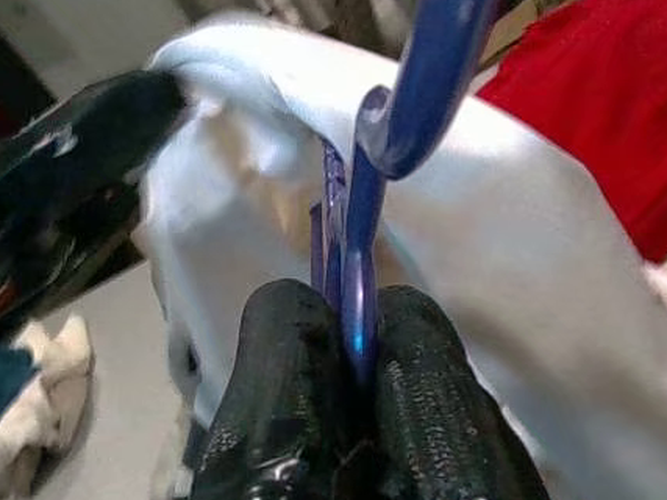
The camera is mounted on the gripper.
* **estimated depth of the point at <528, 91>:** 30.3 centimetres
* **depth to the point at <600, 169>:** 26.9 centimetres
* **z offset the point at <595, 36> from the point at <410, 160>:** 22.7 centimetres
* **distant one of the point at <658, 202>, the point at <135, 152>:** the point at <658, 202>
